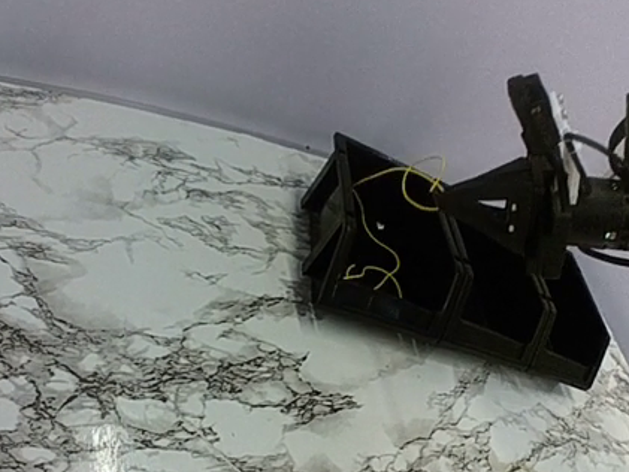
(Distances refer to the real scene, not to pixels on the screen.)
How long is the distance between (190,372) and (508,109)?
0.554 m

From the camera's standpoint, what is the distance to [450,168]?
715 mm

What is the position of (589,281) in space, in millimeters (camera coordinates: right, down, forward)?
(499, 73, 822)

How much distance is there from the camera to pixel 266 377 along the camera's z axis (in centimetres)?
34.9

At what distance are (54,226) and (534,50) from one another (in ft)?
1.916

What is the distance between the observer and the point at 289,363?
368 millimetres

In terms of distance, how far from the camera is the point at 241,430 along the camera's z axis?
309mm

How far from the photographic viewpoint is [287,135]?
611mm

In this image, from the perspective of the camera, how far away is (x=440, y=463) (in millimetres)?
368

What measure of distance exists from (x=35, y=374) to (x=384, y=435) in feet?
0.836

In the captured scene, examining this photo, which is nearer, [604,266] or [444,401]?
[444,401]

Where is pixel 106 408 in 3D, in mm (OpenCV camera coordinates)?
(-126, 103, 274)

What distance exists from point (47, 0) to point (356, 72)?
34.6 centimetres

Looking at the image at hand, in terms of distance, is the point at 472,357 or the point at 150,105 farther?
the point at 150,105

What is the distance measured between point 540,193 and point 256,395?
0.829 ft

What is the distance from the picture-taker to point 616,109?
690mm

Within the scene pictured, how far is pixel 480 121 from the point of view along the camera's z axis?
66.1 centimetres

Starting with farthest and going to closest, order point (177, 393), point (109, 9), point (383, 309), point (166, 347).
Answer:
point (109, 9)
point (383, 309)
point (166, 347)
point (177, 393)

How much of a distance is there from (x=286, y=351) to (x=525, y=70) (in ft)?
1.610

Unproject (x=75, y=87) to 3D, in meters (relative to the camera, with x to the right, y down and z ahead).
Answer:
(-0.255, -0.165, 0.489)

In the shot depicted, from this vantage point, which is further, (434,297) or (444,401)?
(434,297)

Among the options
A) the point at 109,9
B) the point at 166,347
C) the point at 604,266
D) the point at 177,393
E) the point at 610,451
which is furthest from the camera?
the point at 604,266

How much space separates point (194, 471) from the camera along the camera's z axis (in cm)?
27.4
